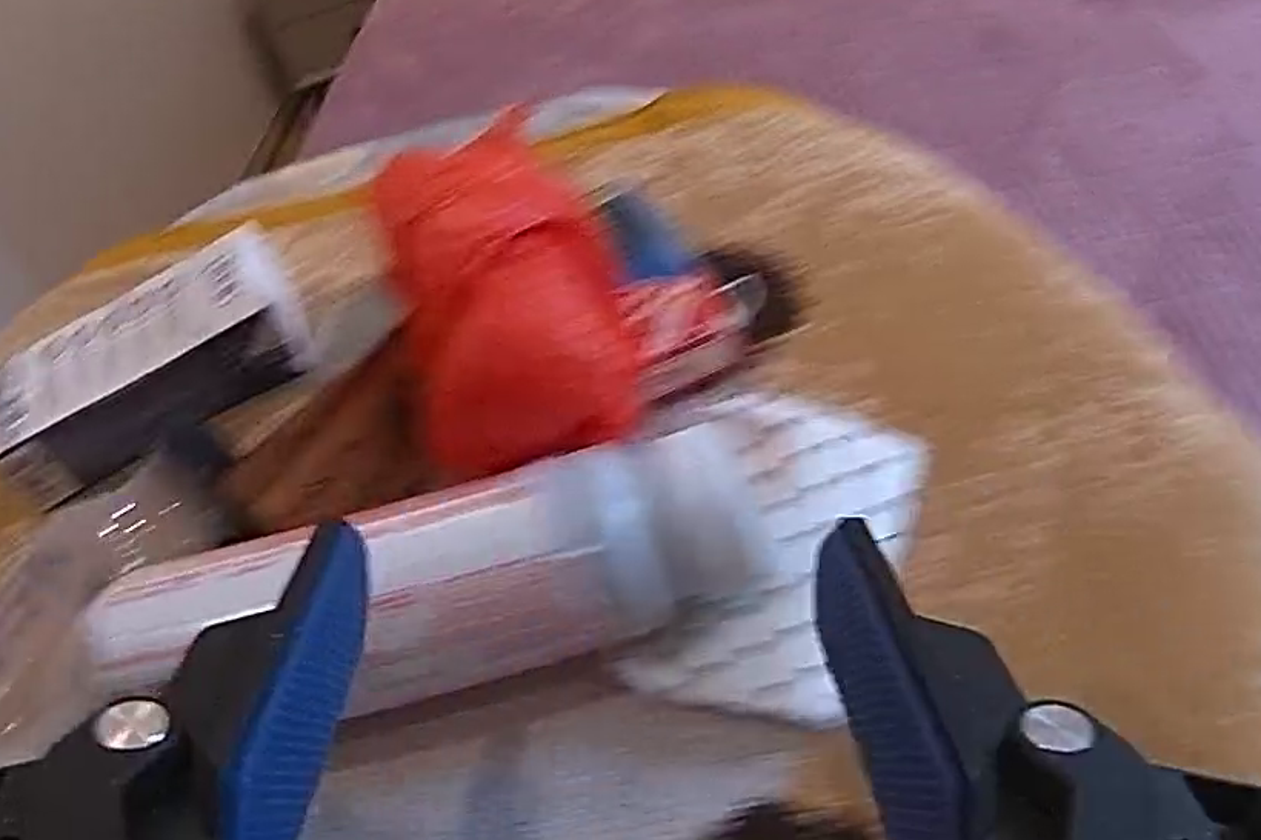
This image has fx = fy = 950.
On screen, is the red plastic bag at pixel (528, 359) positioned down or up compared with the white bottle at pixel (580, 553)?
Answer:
Up.
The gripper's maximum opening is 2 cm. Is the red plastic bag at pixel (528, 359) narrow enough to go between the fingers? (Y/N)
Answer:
N.
